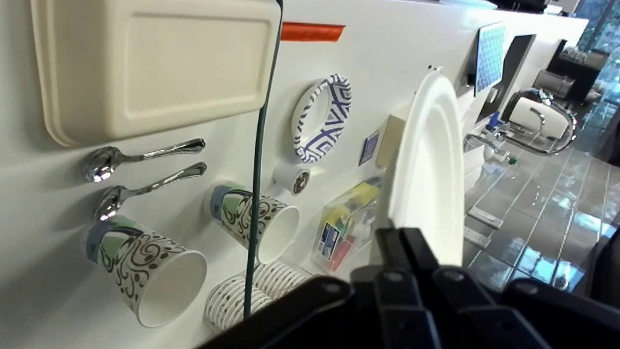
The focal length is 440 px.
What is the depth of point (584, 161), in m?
2.400
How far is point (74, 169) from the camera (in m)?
0.405
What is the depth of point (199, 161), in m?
0.546
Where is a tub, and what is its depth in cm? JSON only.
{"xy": [155, 59], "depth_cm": 34.3}
